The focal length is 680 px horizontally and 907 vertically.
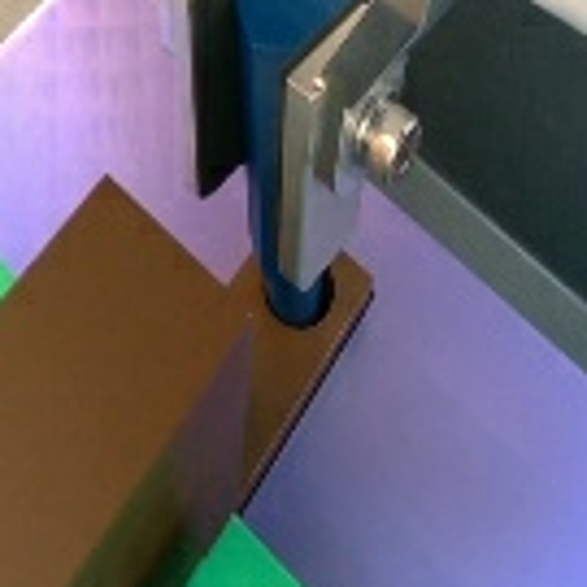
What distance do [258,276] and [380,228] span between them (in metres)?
0.043

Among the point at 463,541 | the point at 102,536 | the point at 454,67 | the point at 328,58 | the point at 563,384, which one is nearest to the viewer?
the point at 102,536

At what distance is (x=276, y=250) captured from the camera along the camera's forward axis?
15.8cm

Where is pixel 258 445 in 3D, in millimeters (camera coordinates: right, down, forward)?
(-9, 28, 164)

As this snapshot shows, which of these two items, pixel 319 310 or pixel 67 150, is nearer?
pixel 319 310

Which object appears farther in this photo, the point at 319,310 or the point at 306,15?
the point at 319,310

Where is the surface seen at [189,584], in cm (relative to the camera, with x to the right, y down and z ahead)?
(-1.7, 3.7, 11.1)

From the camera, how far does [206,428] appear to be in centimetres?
9.7

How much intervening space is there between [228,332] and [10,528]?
34 mm

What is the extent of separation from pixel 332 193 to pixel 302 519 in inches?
2.77

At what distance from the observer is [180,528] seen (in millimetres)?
106

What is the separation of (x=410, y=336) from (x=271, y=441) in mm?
51

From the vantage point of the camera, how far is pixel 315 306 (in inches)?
7.00

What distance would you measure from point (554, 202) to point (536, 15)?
0.053 m

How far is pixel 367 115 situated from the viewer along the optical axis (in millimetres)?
114

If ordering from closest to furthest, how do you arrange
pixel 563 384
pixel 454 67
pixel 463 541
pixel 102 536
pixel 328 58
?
pixel 102 536
pixel 328 58
pixel 463 541
pixel 563 384
pixel 454 67

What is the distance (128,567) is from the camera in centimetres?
9.3

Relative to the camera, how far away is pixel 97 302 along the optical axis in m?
0.093

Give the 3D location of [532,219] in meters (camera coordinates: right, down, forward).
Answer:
(0.091, -0.021, 0.271)

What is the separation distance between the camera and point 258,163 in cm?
14.2

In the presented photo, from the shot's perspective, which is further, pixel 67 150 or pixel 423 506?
pixel 67 150

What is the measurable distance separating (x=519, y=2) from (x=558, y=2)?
0.181 metres

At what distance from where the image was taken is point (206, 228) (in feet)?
0.648
